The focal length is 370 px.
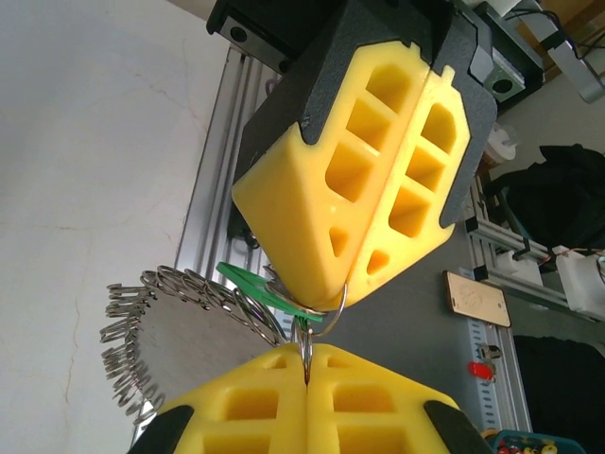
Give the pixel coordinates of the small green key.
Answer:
(248, 282)

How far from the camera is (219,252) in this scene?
0.475 metres

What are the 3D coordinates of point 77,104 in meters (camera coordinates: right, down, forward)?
(-0.280, -0.151, 0.457)

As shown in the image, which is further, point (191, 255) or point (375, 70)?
point (191, 255)

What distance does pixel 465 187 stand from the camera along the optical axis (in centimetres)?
9.7

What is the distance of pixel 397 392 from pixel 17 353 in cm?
39.1

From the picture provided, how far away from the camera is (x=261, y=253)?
504 millimetres

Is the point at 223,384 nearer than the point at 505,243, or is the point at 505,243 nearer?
the point at 223,384

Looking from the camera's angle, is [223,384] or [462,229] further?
[462,229]

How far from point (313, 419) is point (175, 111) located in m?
0.538

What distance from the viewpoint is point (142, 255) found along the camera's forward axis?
423mm

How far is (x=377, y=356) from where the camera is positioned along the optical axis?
20.91 inches

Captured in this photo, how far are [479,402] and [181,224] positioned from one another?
1.770ft

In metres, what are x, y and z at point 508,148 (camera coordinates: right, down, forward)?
(0.408, -0.154, 0.733)

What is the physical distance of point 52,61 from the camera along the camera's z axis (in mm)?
465

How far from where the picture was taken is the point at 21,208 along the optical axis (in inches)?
15.00

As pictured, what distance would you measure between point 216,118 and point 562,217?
1495 millimetres

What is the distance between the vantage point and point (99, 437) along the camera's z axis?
1.108 feet
